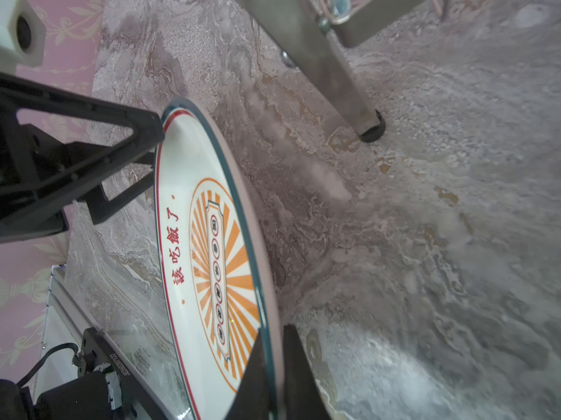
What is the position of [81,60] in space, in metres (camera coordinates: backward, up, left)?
(-0.432, 0.267, 0.380)

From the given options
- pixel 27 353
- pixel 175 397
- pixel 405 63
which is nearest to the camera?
pixel 405 63

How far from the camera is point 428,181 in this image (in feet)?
0.417

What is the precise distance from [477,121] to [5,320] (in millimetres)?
703

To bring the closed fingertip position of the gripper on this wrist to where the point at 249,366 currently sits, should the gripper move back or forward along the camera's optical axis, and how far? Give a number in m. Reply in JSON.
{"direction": "back", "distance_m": 0.021}

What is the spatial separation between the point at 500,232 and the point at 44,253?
654 mm

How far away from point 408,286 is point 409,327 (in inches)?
0.78

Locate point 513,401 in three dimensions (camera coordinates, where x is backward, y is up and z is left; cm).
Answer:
(-10.7, -7.8, -10.1)

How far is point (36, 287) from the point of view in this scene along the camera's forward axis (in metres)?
0.441

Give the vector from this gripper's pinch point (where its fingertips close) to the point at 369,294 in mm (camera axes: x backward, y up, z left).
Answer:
(-44, 3, -54)

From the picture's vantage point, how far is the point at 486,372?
0.112 m

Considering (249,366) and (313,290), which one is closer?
(249,366)

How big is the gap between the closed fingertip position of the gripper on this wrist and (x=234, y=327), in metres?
0.055

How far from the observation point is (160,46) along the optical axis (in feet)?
0.921

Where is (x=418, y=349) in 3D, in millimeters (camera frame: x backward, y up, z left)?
(-126, -67, -71)

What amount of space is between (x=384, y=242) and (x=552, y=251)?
0.064m

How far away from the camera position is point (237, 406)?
6.1cm

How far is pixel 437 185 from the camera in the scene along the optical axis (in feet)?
0.409

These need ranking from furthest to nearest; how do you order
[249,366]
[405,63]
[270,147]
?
[270,147]
[405,63]
[249,366]

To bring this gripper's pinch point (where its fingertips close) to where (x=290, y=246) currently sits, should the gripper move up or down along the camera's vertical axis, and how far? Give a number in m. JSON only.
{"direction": "up", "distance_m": 0.025}

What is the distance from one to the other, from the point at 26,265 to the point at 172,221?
17.89 inches

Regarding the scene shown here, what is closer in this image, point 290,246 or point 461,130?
point 461,130

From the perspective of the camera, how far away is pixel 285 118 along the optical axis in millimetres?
178

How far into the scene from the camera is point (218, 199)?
0.453 feet

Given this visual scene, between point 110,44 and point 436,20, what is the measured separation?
0.450m

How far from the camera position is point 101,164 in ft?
0.385

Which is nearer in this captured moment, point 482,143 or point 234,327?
point 482,143
